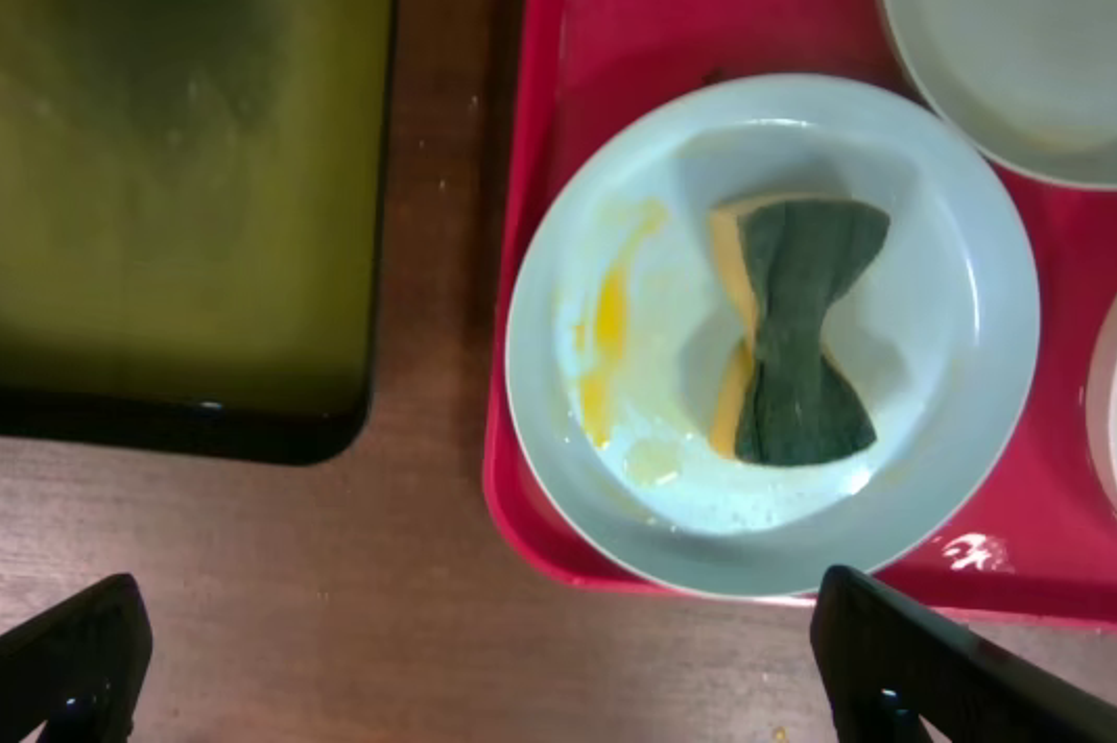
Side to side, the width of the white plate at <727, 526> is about 7.5 in.
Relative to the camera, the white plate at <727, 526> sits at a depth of 10.7 in.
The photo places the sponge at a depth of 8.6 in.
